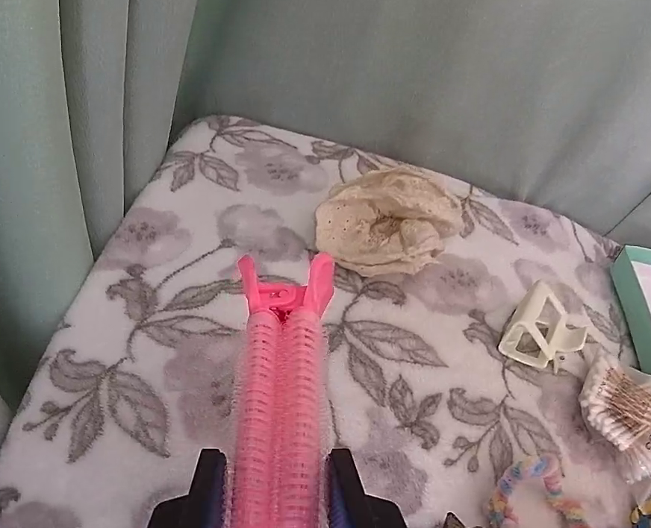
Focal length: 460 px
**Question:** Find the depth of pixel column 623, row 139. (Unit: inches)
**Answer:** 12.8 inches

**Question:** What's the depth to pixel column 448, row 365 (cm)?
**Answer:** 25.7 centimeters

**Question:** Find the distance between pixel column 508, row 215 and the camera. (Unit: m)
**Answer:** 0.379 meters

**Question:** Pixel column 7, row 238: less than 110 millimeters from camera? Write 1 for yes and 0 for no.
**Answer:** 0

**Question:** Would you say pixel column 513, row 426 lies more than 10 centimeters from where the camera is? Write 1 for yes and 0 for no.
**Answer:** 1

